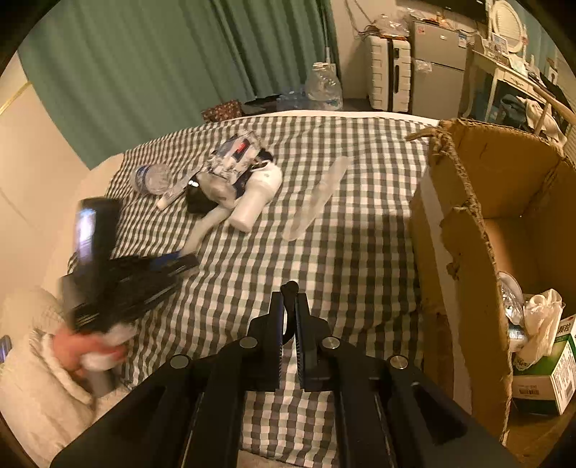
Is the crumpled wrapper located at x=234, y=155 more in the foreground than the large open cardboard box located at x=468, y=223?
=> Nope.
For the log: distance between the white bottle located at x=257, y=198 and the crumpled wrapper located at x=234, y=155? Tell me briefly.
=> Around 6.9 centimetres.
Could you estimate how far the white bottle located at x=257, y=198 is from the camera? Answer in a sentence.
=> The white bottle located at x=257, y=198 sits about 28.2 centimetres away.
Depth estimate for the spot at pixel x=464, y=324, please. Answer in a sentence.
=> I'd say 9.2 centimetres.
